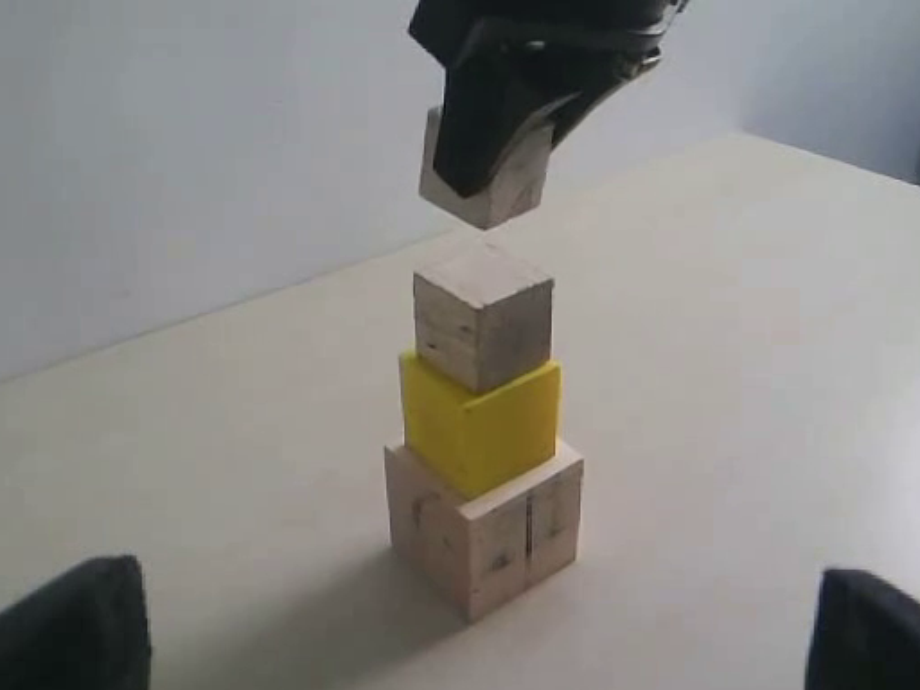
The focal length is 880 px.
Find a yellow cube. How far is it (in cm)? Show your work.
Pixel: (486, 439)
Endpoints: (404, 423), (556, 433)
Apparent size = √((556 − 404)² + (433 − 423)²) = 152 px
True size ≈ 8.1 cm
Depth = focal length × true size ÷ apparent size = 880 × 8.1 ÷ 152 = 46.9 cm
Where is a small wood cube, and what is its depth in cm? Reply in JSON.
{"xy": [486, 548], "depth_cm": 46.0}
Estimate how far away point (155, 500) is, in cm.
56.9
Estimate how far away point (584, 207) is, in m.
0.937
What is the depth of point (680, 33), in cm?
95.5
